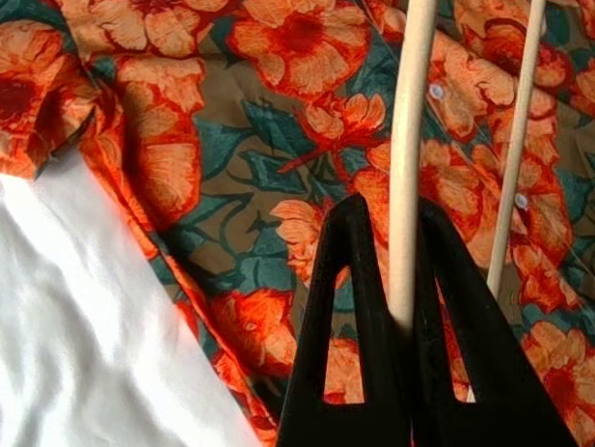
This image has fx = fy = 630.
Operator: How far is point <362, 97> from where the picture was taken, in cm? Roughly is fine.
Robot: roughly 47 cm
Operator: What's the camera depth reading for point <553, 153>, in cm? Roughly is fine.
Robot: roughly 49 cm
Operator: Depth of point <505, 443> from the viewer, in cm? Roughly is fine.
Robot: roughly 7 cm
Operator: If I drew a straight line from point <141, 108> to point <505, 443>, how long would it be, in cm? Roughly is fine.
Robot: roughly 39 cm
